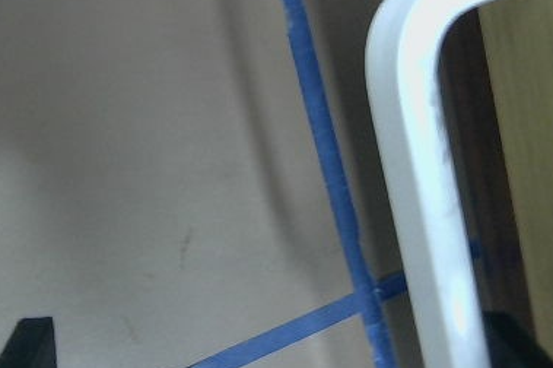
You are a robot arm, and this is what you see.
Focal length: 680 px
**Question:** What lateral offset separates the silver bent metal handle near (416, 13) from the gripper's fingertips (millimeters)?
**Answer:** 37 millimeters right

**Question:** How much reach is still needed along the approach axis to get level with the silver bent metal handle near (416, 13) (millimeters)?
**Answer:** about 7 millimeters

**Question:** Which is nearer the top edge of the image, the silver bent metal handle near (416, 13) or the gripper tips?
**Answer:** the silver bent metal handle near (416, 13)

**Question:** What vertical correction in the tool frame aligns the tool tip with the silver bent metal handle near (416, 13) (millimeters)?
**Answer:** 74 millimeters up

